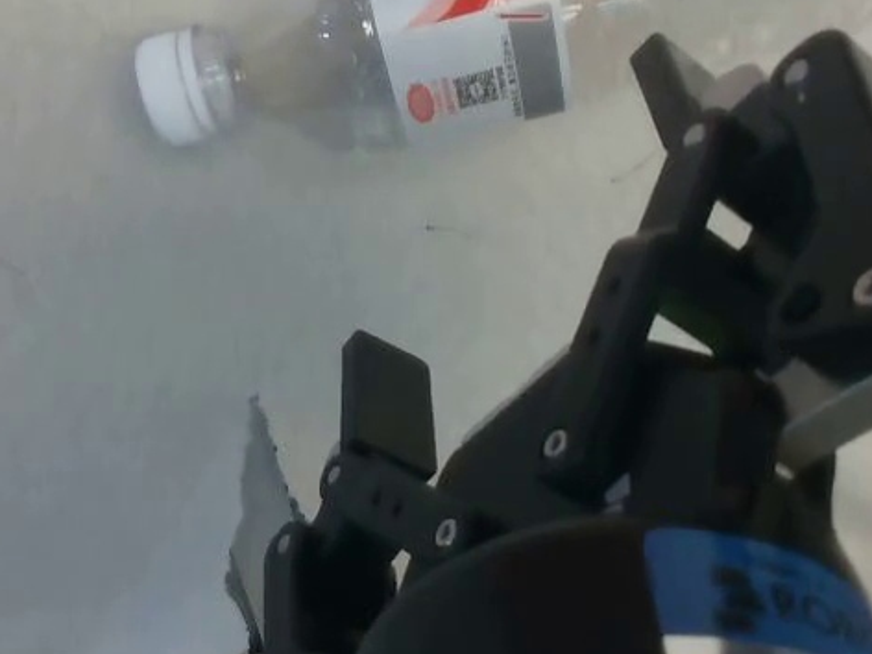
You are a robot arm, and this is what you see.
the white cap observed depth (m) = 0.332
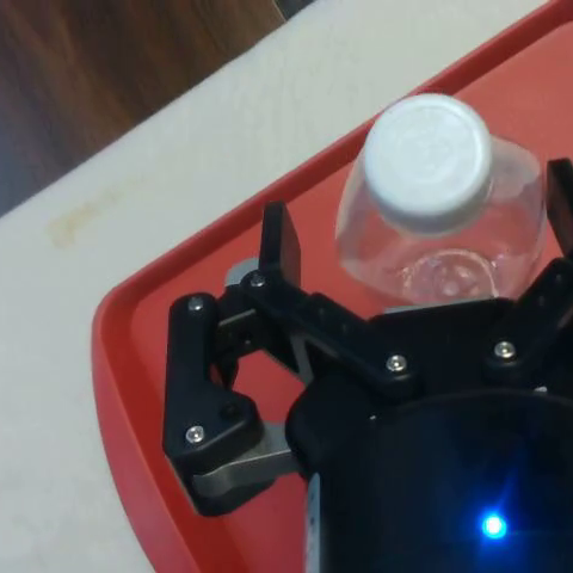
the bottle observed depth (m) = 0.179
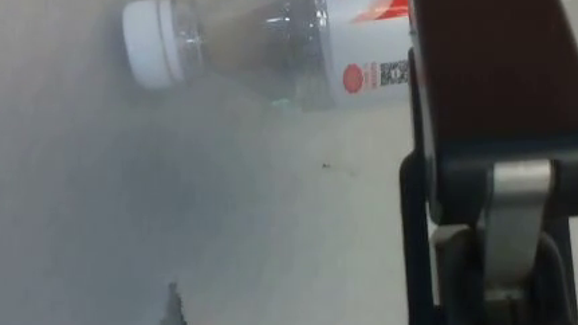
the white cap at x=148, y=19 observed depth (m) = 0.297
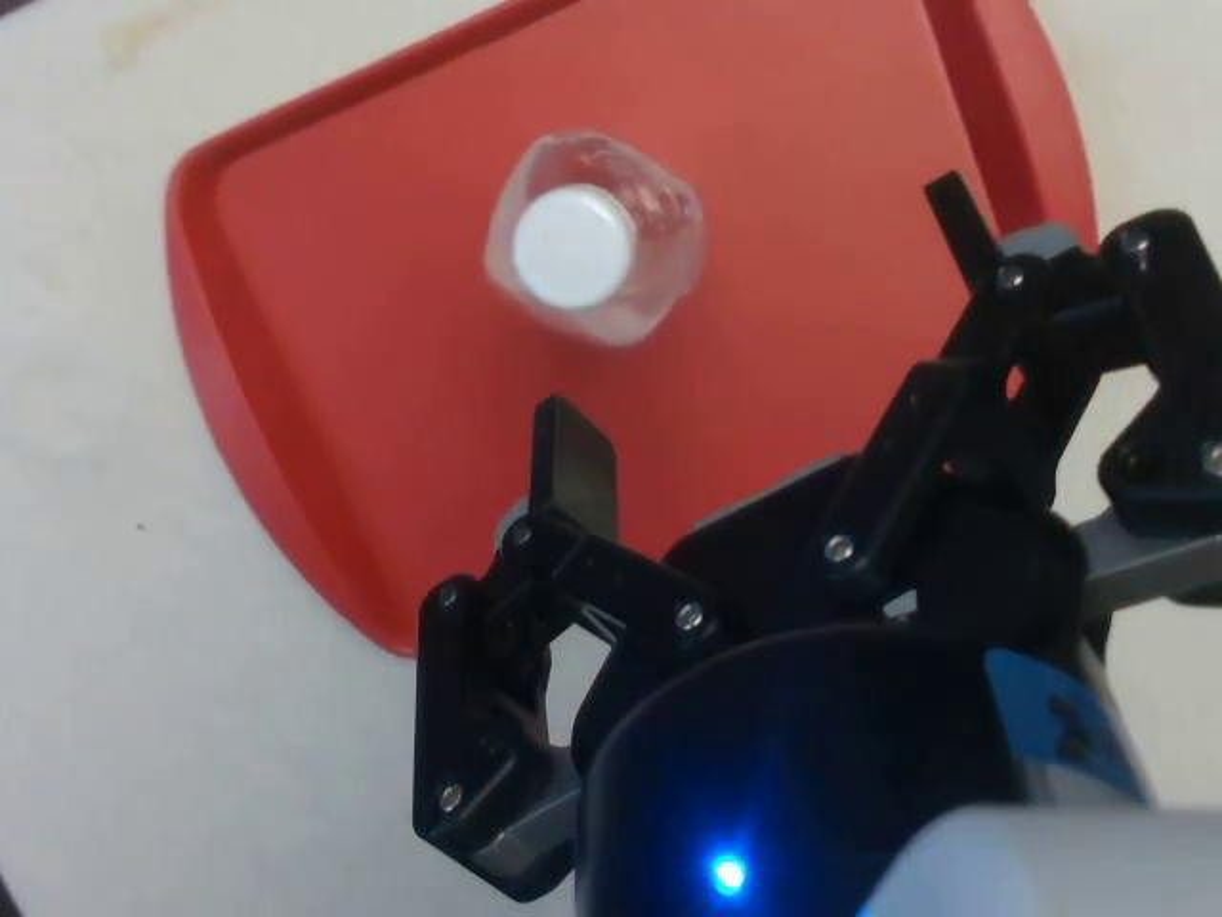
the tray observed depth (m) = 0.547
